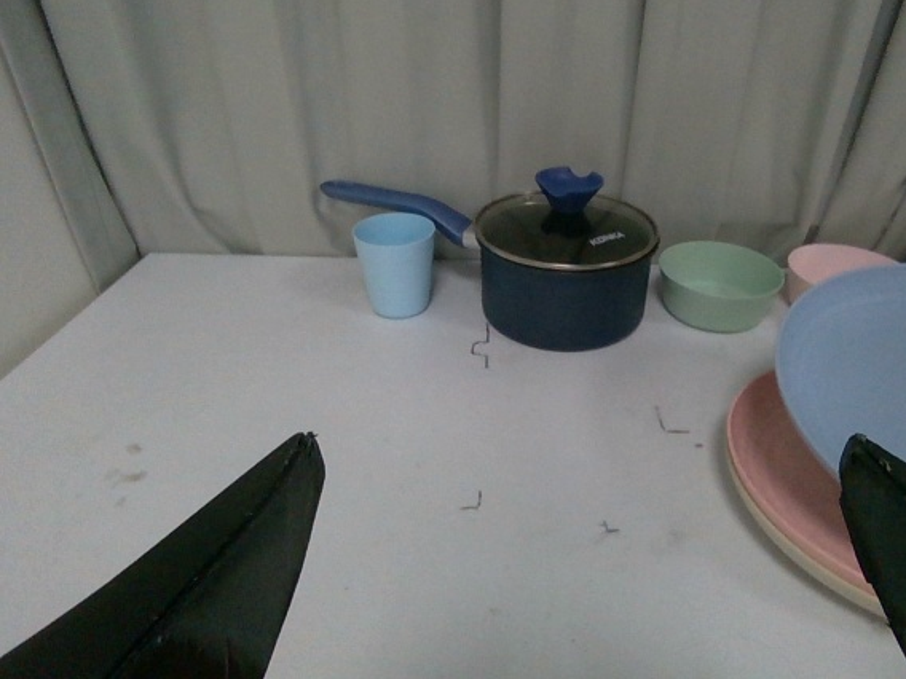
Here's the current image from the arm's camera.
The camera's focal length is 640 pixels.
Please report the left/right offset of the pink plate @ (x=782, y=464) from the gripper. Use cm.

17.8 centimeters to the right

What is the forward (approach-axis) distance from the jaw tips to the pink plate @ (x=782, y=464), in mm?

244 millimeters

